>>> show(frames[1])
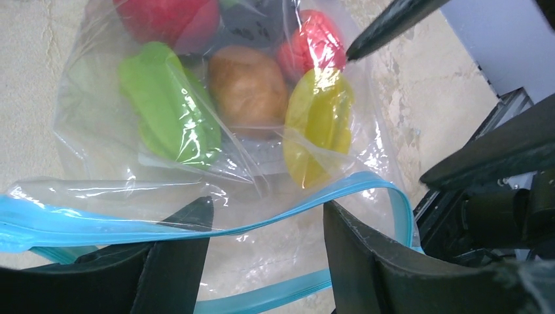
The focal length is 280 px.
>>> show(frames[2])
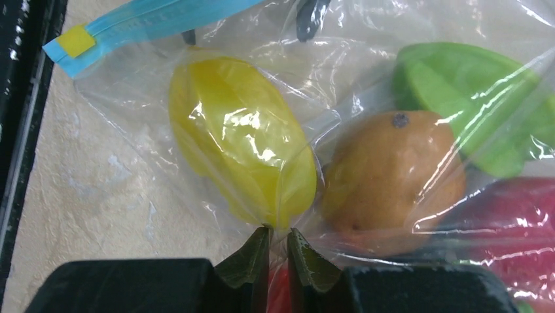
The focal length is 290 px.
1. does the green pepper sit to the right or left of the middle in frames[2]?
Right.
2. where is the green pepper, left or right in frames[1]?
Left.
